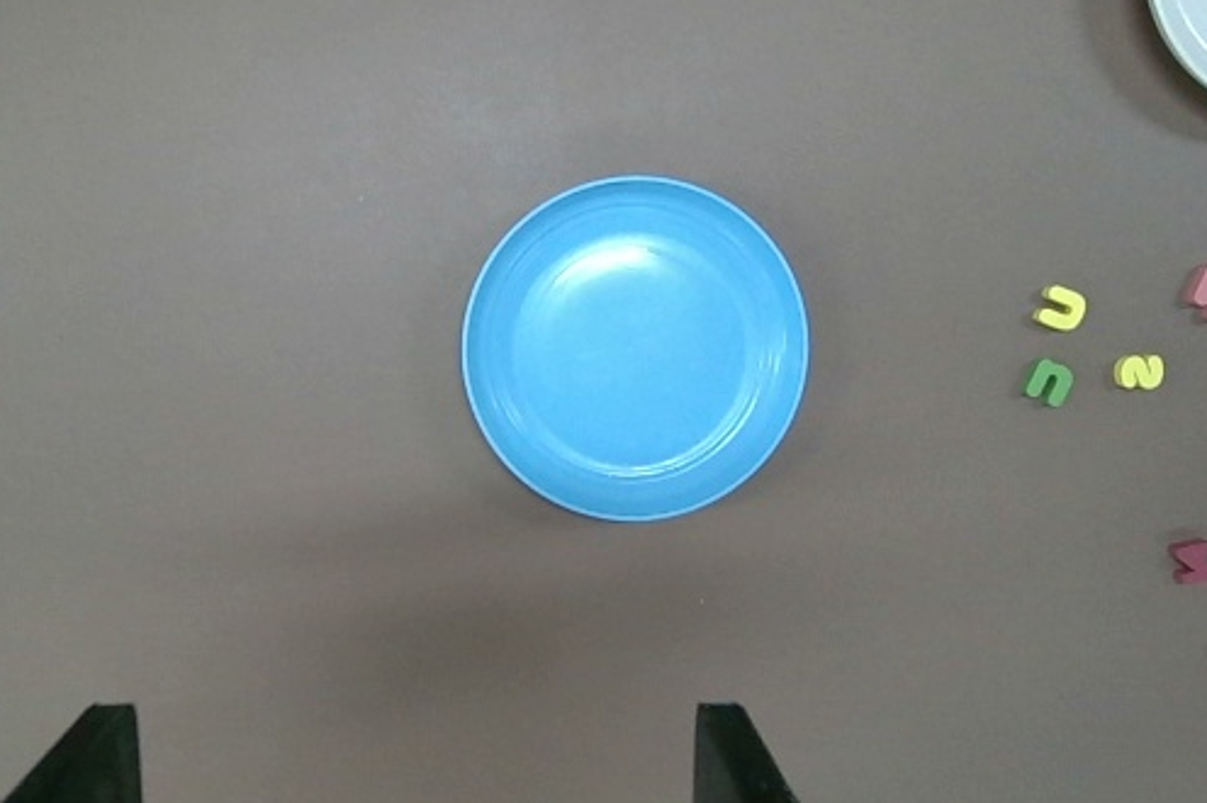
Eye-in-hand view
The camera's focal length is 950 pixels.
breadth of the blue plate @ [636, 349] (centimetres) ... 19.8
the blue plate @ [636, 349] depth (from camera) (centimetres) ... 55.5
